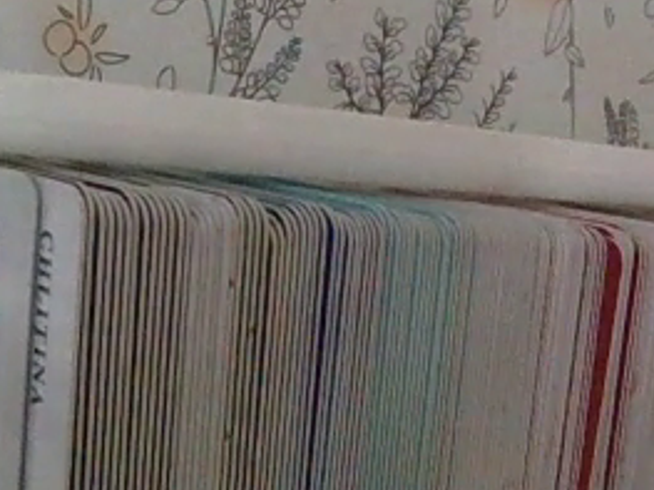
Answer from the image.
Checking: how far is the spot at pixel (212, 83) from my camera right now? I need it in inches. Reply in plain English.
Along the camera's viewing axis, the spot at pixel (212, 83) is 6.1 in out.
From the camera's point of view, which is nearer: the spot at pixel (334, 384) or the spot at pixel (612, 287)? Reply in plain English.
Depth-wise, of the spot at pixel (334, 384) and the spot at pixel (612, 287), the nearer is the spot at pixel (334, 384).
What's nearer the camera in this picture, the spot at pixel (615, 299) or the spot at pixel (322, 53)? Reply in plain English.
In the depth comparison of the spot at pixel (615, 299) and the spot at pixel (322, 53), the closer one is the spot at pixel (615, 299).
